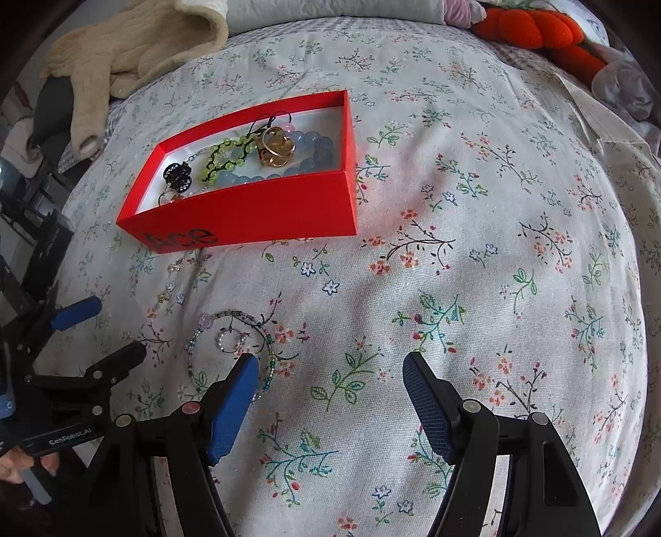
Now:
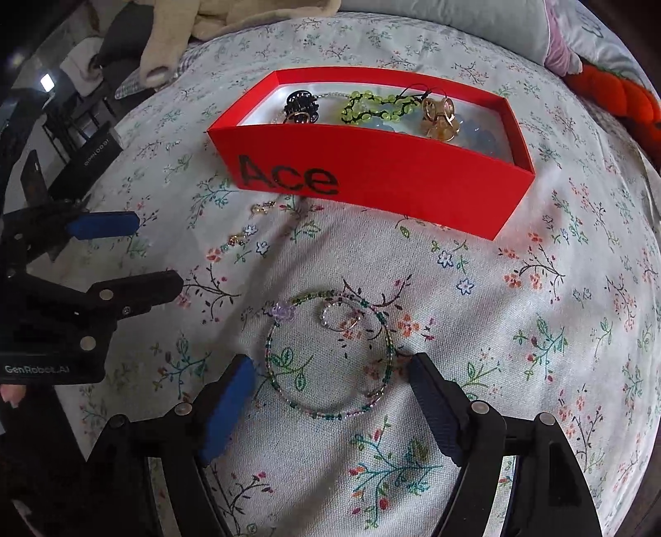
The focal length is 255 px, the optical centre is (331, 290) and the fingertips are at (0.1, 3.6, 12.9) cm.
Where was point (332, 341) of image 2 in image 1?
[229, 360]
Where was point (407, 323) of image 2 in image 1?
[281, 332]
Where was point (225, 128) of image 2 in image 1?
[126, 219]
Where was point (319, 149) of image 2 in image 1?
[185, 217]
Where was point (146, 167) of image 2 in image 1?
[93, 249]
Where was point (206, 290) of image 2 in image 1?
[152, 342]
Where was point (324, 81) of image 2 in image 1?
[195, 140]
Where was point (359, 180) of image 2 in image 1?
[224, 228]
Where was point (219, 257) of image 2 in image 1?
[155, 313]
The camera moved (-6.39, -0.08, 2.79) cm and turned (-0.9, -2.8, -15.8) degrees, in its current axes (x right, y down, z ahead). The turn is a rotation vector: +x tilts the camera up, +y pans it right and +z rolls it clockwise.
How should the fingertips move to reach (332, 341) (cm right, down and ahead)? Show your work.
In image 1: (229, 360)
Lens distortion: too large to triangulate
Depth by eye ≈ 11.8 cm
Right of the camera = (x - centre x) * depth / focal length = (332 - 331) * 11.8 / 255 = 0.0 cm
Down from the camera = (y - centre y) * depth / focal length = (341 - 290) * 11.8 / 255 = 2.4 cm
Offset = (right, down, depth) - fingertips = (0.0, 2.4, 11.8) - (0.1, 3.6, 12.9) = (-0.1, -1.2, -1.1) cm
Between the fingers? maybe
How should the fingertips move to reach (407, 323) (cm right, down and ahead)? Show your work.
In image 1: (281, 332)
Lens distortion: small
Without the rotation = (281, 332) rotated by (0.9, 2.8, 15.8) degrees = (285, 314)
Parallax in x = 285 - 407 = -122 px
Pixels from centre = 285 - 331 = -46 px
Depth = (focal length * move right - pixels from centre * move ahead) / parallax = (255 * (-6.39) - (-46) * 2.79) / (-122) = (-1629.45 - (-128.34)) / (-122) = -1501.11 / (-122) = 12.3 cm
Right of the camera = (x - centre x) * depth / focal length = (407 - 331) * 12.3 / 255 = 3.7 cm
Down from the camera = (y - centre y) * depth / focal length = (323 - 290) * 12.3 / 255 = 1.6 cm
Offset = (right, down, depth) - fingertips = (3.7, 1.6, 12.3) - (0.1, 3.6, 12.9) = (3.6, -2.0, -0.6) cm
Between the fingers? no
